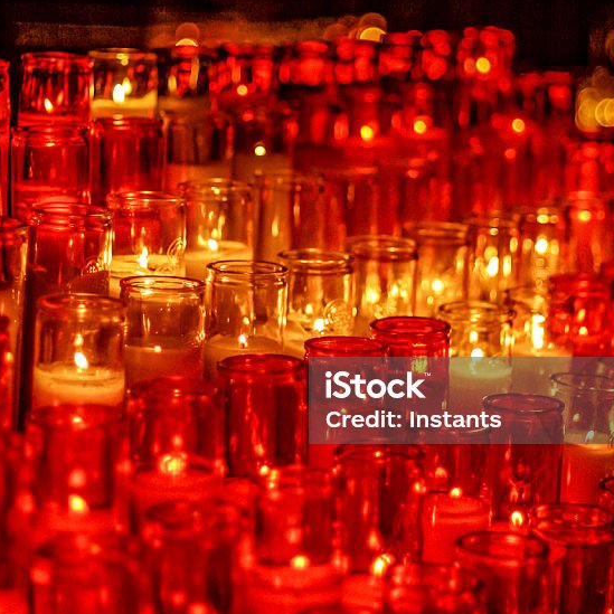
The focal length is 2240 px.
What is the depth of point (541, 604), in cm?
141.5
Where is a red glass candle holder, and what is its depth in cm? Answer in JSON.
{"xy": [581, 573], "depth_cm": 144.3}
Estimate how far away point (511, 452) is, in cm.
157.4
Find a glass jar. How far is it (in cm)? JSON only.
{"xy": [78, 350], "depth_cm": 159.4}
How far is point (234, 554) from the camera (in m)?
1.33
